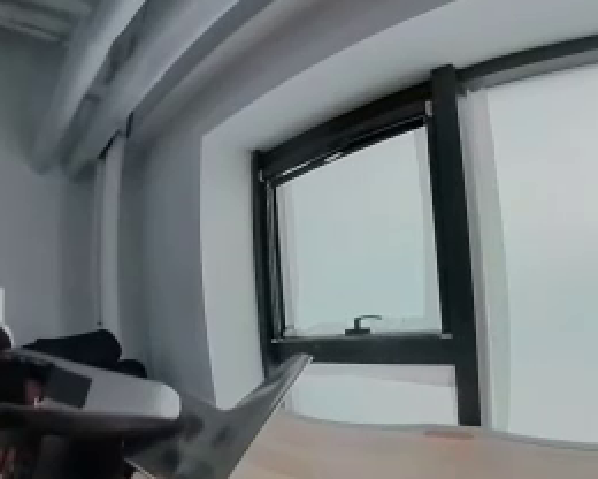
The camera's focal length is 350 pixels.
From the camera, how far is point (504,388)? Report lengths in m. Leave out the unit.
Answer: 0.84
Checking: how far is point (251,219) from point (353,217)? Report lengths in m. Leave out the unit.
Answer: 0.49
Measure point (504,388) to point (100,263), straight line. Report lengths in m. Leave out the unit.
Answer: 1.88
Is point (293,40) further away from the camera than point (251,219)? (yes/no)
Answer: No.
Is the camera more than 2 m away from point (362,116)? (yes/no)
Answer: No.
camera to point (353,217) distance pls
Report lengths in m. Leave out the unit.
Answer: 1.34
Could you estimate how far point (100,263) is from the camera? Report lengths in m. Leave out the unit.
Answer: 1.75
